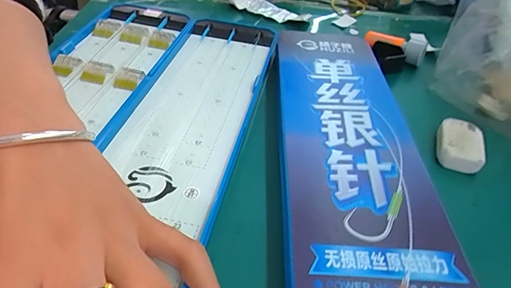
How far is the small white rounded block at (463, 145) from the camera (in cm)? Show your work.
Edge pixels: (460, 119), (460, 172)
Actual span ≈ 4.0 cm
Span in the image = 172 − 119 = 53 px
Focal length ≈ 380 px
Depth = focal length × actual span ÷ span in the image = 380 × 4.0 ÷ 53 = 28.7 cm
